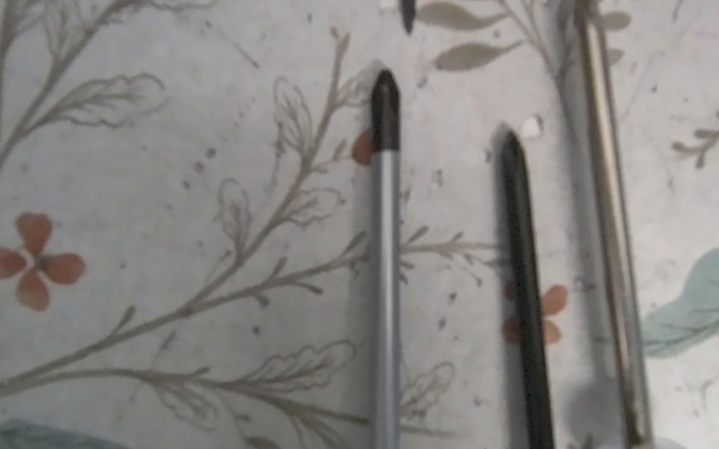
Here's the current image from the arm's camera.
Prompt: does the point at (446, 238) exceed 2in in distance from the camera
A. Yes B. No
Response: A. Yes

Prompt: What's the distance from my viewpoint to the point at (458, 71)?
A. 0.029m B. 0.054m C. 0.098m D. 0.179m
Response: C. 0.098m

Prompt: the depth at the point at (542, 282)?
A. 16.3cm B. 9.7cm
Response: B. 9.7cm

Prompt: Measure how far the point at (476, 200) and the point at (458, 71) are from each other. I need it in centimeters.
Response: 2.1cm

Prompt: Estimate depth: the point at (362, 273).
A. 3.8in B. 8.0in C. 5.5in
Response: A. 3.8in

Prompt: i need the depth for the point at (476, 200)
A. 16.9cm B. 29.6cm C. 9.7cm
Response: C. 9.7cm

